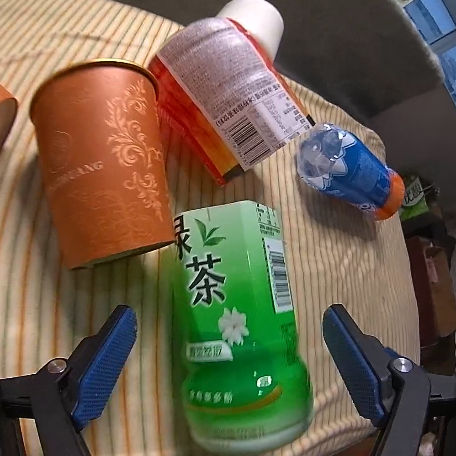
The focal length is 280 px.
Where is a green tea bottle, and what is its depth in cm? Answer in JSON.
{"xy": [236, 317], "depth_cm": 11.3}
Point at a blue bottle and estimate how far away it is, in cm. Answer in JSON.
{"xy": [351, 170], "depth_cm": 22.5}
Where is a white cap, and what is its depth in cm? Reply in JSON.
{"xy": [259, 22], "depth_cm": 19.7}
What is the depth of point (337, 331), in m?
0.098
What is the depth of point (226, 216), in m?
0.123
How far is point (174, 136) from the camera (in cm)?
19.4
